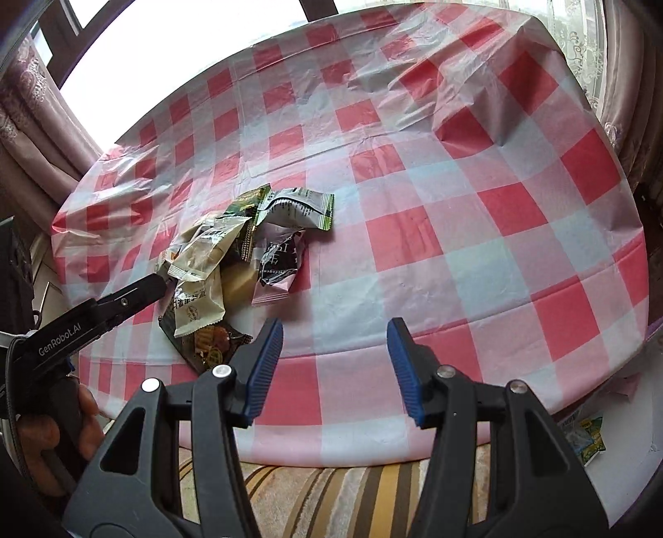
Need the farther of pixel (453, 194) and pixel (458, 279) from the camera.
pixel (453, 194)

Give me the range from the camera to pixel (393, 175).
25.3 cm

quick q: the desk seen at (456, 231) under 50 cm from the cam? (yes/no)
yes

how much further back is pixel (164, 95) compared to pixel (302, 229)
18.2 cm

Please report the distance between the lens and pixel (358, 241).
22.3 cm

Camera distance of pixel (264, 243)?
23.5 cm

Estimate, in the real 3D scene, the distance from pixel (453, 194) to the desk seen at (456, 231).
4.4 cm

